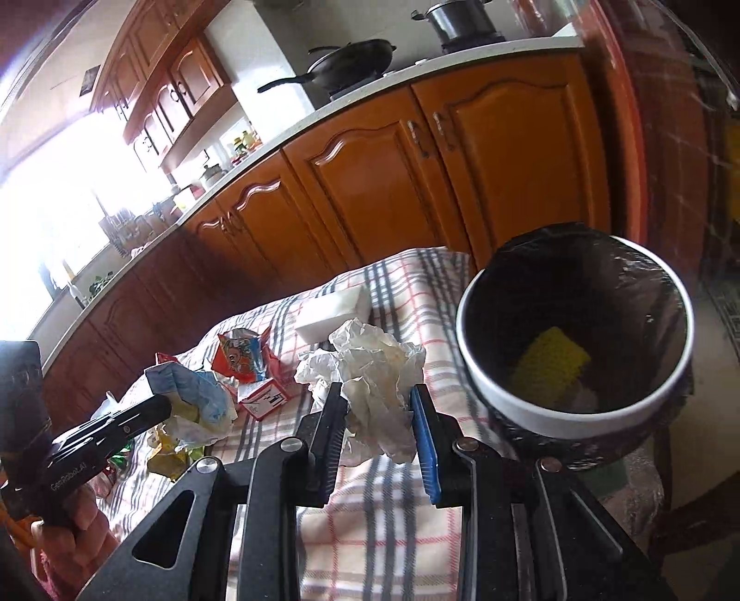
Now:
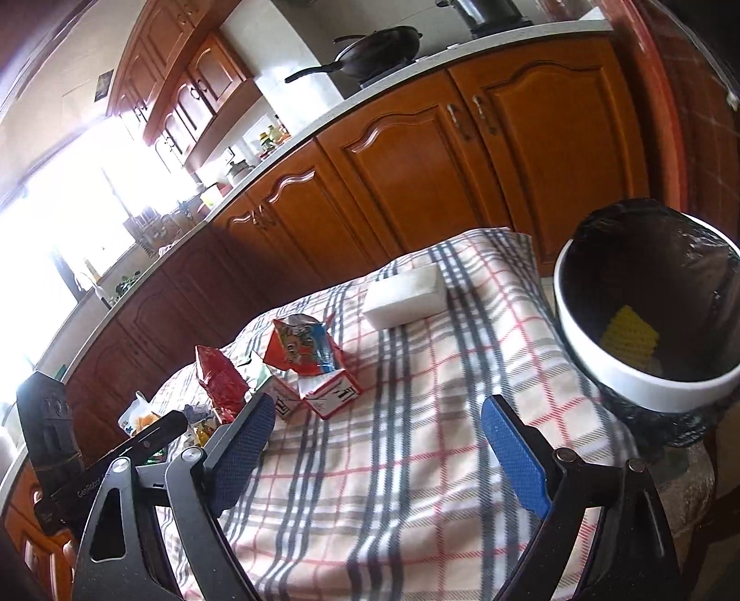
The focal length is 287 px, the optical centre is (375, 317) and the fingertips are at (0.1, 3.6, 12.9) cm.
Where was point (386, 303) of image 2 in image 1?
[313, 322]
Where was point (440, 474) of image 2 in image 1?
[339, 472]
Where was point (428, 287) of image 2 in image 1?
[349, 309]
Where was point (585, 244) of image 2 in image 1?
[501, 270]
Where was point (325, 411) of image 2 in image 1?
[259, 414]
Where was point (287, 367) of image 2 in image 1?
[231, 374]
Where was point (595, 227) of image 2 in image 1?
[514, 252]
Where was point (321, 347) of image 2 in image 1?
[256, 359]
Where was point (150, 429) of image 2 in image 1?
[128, 415]
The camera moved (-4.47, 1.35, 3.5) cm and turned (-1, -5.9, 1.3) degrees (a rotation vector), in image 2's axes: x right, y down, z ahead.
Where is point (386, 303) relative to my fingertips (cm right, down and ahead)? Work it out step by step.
In image 1: (313, 322)
Lens distortion: small
Corrected for the turn = (313, 322) rotated by (1, 5.9, -1.3) degrees = (343, 318)
Shift in x = 343 - 386 = -43 px
Pixels from centre = 343 - 375 = -32 px
Depth = (focal length · move right - pixels from centre · move ahead) / shift = (287 · (-4.47) - (-32) · 3.5) / (-43) = (-1282.89 - (-112)) / (-43) = -1170.89 / (-43) = 27.2 cm
Right of the camera = (x - centre x) · depth / focal length = (386 - 375) · 27.2 / 287 = 1.0 cm
Down from the camera = (y - centre y) · depth / focal length = (303 - 317) · 27.2 / 287 = -1.3 cm
Offset = (right, down, depth) - fingertips = (1.0, -1.3, 27.2) - (0.1, 3.6, 12.9) = (0.9, -4.9, 14.3) cm
Is that point where the fingertips would close? no
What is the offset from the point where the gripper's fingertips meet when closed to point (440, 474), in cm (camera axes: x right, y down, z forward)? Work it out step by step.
In image 1: (339, 472)
Lens distortion: too large to triangulate
Depth ≈ 15.7 cm
Right of the camera ≈ 4.1 cm
Down from the camera ≈ 9.9 cm
Offset = (right, down, depth) - fingertips = (4.1, 9.9, 15.7) - (0.1, 3.6, 12.9) = (4.0, 6.3, 2.8) cm
Is that point where the fingertips would close? no
